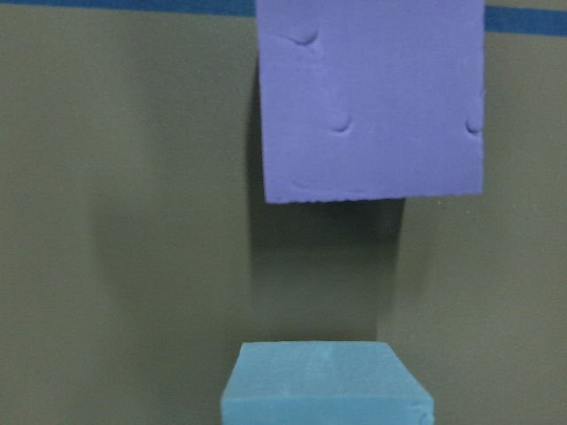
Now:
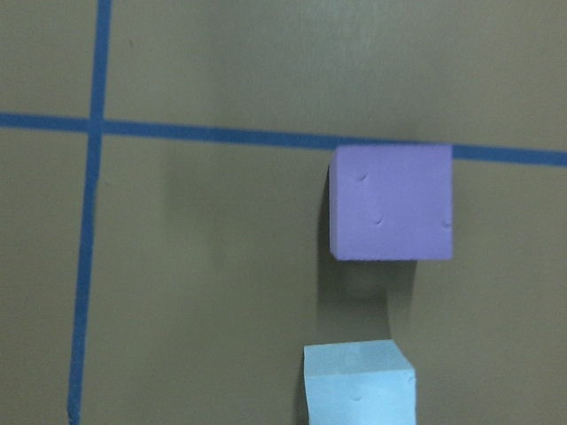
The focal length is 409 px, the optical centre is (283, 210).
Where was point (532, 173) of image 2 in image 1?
out of view
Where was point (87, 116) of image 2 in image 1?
out of view
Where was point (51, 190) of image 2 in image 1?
out of view
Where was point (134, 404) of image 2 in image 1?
out of view
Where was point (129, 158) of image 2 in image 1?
out of view
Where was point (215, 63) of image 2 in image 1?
out of view
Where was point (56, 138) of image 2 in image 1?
out of view
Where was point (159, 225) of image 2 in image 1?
out of view
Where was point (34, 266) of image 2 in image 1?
out of view
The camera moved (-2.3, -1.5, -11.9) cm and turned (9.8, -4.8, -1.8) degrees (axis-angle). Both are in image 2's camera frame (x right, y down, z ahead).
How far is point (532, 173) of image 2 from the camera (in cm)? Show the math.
Match in image 1: out of view, so can't triangulate
Depth by eye ≈ 28.6 cm
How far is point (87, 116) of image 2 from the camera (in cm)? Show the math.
Match in image 1: out of view, so can't triangulate
Depth by eye ≈ 29.6 cm
